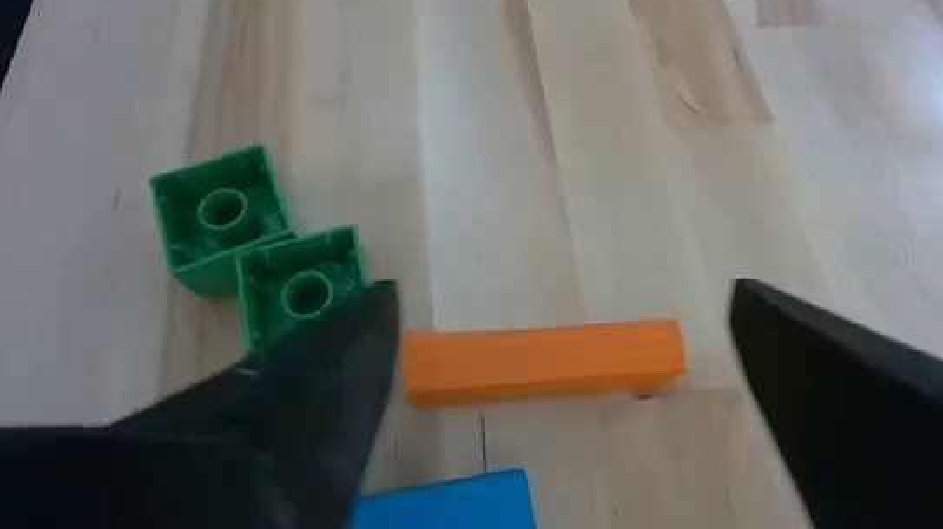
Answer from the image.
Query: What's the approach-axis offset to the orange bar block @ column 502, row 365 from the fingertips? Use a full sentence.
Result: In the pointing direction, the distance still to close between the jaws and the orange bar block @ column 502, row 365 is 2.5 cm.
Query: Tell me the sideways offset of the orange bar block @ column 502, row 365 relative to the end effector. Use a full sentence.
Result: Taken left-right from the claw, the orange bar block @ column 502, row 365 is located 1.6 cm to the left.
